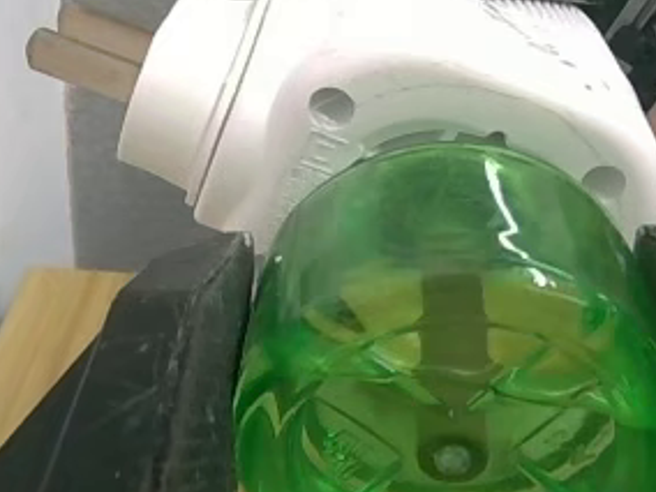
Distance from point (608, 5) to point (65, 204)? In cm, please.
64 cm.
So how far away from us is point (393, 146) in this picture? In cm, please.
11 cm.
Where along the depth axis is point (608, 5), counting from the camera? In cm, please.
15 cm.
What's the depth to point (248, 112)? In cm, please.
12 cm.
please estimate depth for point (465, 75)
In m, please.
0.10 m.
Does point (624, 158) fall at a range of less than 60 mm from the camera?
No.
